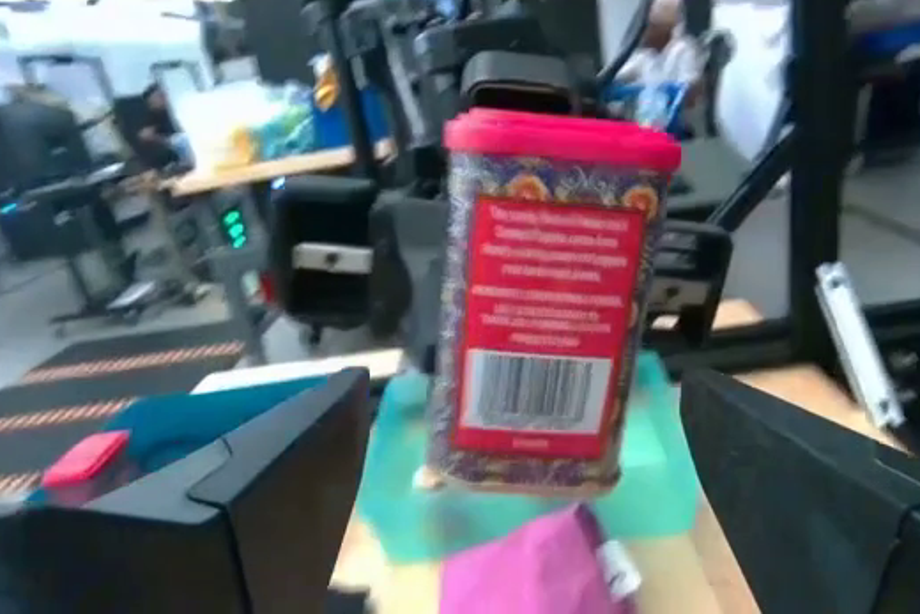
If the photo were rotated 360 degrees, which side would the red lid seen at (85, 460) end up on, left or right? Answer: Left.
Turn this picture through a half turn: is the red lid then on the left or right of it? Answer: Right.
